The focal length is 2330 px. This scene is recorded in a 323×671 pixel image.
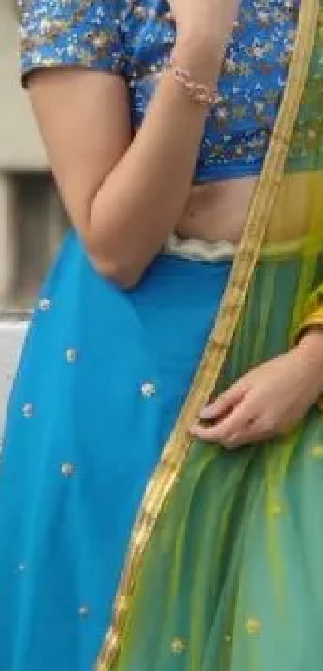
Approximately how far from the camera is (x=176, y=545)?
1989 millimetres

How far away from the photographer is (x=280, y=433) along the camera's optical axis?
6.51 feet

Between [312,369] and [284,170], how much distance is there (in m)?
0.17

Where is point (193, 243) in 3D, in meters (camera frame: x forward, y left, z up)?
(2.00, -0.03, 0.08)

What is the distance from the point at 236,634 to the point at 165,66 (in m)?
0.48

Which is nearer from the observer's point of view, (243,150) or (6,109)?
(243,150)

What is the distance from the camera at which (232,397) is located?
198 cm

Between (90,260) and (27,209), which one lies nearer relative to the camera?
(90,260)

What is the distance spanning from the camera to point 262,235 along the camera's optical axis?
200 centimetres

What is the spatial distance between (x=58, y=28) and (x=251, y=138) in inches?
7.4

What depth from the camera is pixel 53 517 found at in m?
2.05

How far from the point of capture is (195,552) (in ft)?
6.53

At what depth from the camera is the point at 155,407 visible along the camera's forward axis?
2007mm

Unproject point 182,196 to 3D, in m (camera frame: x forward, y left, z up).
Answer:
(1.93, -0.02, 0.12)

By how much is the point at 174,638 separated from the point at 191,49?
50 cm

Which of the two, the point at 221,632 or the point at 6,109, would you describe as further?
the point at 6,109

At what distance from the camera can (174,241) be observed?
2008mm

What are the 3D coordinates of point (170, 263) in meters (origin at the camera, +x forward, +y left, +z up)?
(2.01, -0.01, 0.06)

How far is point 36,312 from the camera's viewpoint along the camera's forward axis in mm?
2123

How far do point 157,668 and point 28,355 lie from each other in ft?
1.04

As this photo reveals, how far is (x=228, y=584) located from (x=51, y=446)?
8.1 inches
